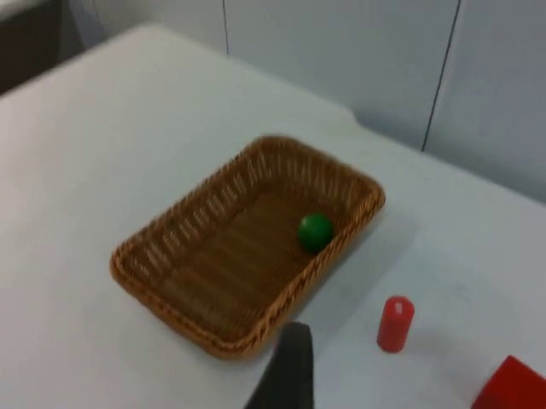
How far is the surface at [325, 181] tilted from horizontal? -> 75°
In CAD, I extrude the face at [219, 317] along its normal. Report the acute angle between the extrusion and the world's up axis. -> 0°
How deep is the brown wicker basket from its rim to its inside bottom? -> 2.2 inches
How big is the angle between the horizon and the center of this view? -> 44°
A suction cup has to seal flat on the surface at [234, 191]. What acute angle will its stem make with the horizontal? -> 15°
